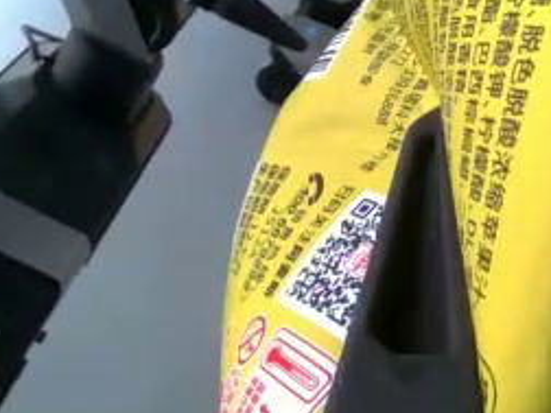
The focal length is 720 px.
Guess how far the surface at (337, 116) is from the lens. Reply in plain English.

Its depth is about 13.2cm.

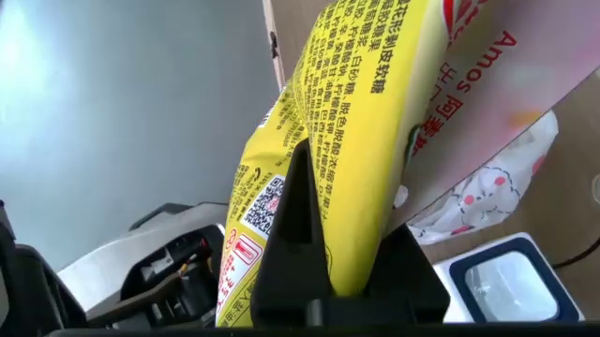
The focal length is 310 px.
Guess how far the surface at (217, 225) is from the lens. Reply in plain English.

Its depth is about 88.7cm.

